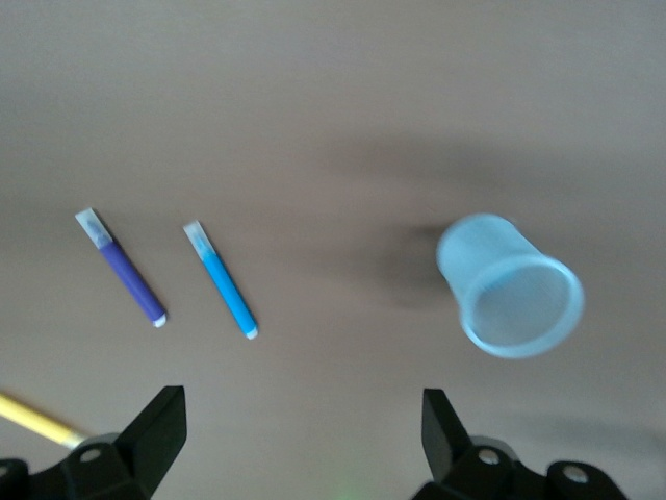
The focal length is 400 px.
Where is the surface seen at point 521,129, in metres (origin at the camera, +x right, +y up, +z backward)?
(0.159, 0.104, -0.342)

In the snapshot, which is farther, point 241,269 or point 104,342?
point 104,342

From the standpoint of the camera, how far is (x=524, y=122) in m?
0.340

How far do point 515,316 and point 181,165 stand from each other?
0.327 meters

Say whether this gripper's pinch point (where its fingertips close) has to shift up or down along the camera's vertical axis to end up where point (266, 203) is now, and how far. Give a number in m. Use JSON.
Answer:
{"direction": "up", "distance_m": 0.104}

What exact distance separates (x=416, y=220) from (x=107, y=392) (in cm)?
40.1

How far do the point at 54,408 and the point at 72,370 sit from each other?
0.229ft

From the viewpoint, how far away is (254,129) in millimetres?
340

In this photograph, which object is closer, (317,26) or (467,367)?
(317,26)

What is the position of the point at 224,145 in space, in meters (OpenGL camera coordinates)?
(-0.096, 0.091, -0.345)

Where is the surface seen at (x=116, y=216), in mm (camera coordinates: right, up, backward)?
(-204, 33, -372)

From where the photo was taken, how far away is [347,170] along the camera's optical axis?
356 mm

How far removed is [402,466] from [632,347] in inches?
12.21

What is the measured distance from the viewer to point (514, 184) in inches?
14.30

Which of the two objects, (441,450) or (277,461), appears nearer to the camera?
(441,450)

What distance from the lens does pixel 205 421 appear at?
48.6 centimetres

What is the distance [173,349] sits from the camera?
0.439 m

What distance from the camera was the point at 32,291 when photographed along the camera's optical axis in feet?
1.330

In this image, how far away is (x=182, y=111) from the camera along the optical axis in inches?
13.12

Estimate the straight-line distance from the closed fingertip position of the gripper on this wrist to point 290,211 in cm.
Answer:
23.2

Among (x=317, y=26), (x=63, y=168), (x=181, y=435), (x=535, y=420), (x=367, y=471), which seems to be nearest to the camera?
(x=181, y=435)

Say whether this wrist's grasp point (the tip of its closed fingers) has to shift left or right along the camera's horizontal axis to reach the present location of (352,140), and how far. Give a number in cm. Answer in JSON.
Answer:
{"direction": "right", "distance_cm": 2.5}

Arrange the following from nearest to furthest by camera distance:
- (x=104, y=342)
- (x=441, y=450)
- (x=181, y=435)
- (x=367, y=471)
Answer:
(x=441, y=450) < (x=181, y=435) < (x=104, y=342) < (x=367, y=471)

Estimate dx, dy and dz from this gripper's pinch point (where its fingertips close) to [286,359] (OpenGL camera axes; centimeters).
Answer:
(-4.3, -6.0, -28.3)

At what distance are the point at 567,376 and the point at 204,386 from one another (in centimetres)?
42.0

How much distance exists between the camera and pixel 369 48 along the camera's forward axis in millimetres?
315
